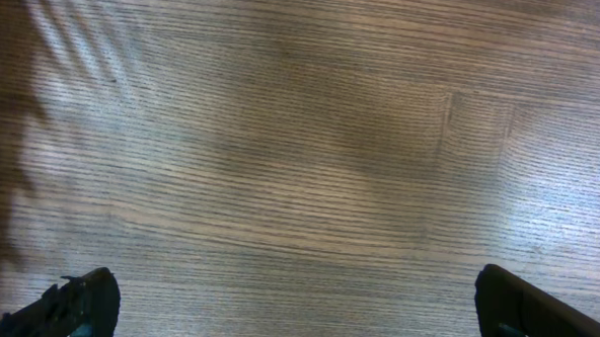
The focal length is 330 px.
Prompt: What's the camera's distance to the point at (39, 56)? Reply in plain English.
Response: About 6.3 in.

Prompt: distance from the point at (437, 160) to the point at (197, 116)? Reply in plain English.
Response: 5.1 in

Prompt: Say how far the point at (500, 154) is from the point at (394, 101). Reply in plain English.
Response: I get 2.7 in.

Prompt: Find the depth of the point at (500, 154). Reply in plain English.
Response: Somewhere near 7.1 in.

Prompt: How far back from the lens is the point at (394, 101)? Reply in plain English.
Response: The camera is 6.8 in from the point at (394, 101).

